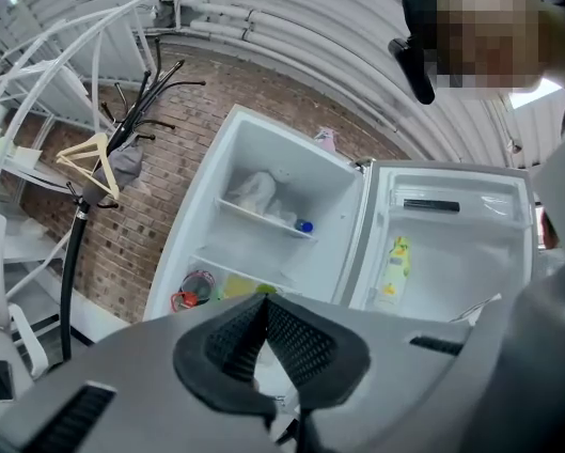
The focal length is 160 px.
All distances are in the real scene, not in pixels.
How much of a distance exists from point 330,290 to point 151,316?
49.6 cm

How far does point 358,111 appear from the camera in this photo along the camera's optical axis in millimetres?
1276

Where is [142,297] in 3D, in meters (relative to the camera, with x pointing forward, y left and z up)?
(0.729, 0.829, -0.447)

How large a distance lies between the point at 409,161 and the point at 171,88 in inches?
59.82

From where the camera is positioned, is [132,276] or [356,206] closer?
[356,206]

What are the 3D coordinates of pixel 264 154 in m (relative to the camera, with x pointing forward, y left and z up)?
(0.544, 0.062, 0.260)

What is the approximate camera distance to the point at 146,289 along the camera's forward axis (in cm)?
74.2

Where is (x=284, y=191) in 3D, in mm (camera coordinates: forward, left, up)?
(761, -11, 166)

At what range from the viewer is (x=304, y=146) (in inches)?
18.12

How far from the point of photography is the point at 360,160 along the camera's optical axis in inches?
19.96

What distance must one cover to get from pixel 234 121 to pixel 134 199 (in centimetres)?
84.9

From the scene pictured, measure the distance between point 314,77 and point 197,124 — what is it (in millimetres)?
1017

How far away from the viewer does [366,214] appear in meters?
0.427

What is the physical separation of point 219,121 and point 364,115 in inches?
52.77

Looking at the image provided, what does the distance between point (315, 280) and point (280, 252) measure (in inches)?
13.46

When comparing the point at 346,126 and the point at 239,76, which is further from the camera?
the point at 346,126

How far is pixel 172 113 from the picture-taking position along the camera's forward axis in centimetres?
81.0

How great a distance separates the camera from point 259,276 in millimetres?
816

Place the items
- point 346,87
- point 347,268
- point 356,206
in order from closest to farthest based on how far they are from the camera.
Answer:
point 347,268 → point 356,206 → point 346,87

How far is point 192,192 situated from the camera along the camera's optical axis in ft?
1.159

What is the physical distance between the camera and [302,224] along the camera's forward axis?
0.656 metres

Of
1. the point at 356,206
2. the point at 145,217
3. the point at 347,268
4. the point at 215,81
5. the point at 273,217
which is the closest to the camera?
the point at 347,268

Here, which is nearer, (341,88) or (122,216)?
(122,216)
